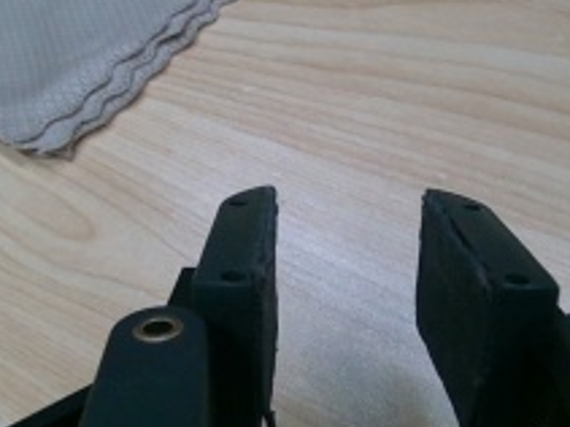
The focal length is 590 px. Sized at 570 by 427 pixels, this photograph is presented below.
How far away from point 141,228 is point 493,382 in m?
0.103

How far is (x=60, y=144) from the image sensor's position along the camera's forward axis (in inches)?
6.63

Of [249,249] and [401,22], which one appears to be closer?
[249,249]

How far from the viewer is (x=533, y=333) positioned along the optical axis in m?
0.071

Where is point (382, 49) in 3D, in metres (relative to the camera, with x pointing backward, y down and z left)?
(-0.183, -0.051, -0.030)

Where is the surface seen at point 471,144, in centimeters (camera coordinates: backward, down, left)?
(-15.7, -1.9, -5.0)

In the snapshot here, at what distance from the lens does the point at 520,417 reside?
0.074 m

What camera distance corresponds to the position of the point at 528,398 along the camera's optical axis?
73 millimetres

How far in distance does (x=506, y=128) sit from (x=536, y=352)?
0.332ft

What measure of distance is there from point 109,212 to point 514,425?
11.6cm

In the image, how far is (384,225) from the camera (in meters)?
0.145

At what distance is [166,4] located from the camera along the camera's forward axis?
0.209m

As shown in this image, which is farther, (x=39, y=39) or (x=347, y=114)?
(x=39, y=39)

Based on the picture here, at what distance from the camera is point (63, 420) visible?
0.067 m

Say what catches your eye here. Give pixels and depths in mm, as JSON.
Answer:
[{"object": "cloth", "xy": [41, 9], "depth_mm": 215}]

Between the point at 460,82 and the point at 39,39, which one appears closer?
the point at 460,82

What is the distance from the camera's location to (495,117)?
0.531ft

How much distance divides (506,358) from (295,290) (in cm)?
7.0
